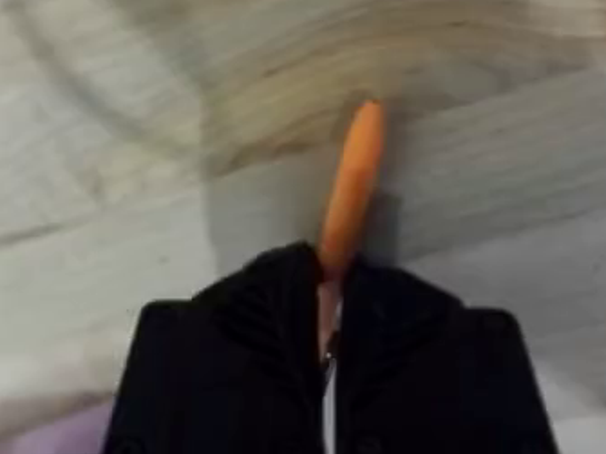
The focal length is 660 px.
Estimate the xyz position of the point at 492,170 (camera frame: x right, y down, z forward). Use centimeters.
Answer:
(5.5, -1.6, 19.1)

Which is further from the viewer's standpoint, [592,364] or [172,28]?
[592,364]

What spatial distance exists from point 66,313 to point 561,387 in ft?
0.584

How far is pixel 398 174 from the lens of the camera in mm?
193

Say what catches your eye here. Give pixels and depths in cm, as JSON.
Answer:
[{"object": "orange pen", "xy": [351, 192], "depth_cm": 19.3}]

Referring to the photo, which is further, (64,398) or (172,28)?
(64,398)

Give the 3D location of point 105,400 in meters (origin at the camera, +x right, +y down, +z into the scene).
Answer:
(-0.074, 0.066, 0.253)

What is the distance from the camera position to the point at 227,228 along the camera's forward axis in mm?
207

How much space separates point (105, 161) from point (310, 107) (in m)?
0.063

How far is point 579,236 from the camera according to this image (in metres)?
0.201

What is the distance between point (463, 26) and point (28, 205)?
0.457 ft

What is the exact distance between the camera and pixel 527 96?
177mm

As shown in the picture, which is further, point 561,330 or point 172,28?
point 561,330

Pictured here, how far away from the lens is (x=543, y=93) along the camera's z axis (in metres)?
0.177

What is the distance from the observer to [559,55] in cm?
17.1

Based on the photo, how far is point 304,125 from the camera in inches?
7.33

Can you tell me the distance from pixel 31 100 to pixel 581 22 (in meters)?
0.149

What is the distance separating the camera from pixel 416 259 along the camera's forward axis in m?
0.210
